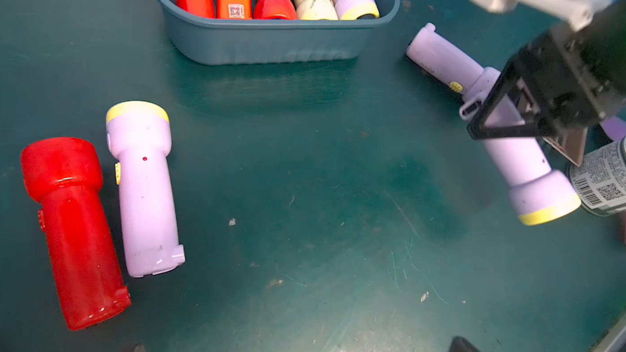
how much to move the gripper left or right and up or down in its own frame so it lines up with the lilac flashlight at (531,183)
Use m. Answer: right 0.211, down 0.047
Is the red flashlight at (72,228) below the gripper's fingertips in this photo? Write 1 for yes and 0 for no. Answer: 0
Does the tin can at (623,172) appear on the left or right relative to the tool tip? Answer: right
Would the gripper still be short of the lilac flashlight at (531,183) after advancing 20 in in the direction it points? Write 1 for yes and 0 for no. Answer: 0
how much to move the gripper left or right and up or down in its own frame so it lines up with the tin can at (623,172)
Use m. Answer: right 0.337, down 0.057
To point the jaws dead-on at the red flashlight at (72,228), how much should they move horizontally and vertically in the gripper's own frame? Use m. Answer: left 0.143, down 0.031
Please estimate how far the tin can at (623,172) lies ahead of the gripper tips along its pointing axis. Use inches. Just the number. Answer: 8.3
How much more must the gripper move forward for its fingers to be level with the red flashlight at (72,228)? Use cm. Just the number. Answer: 9.1
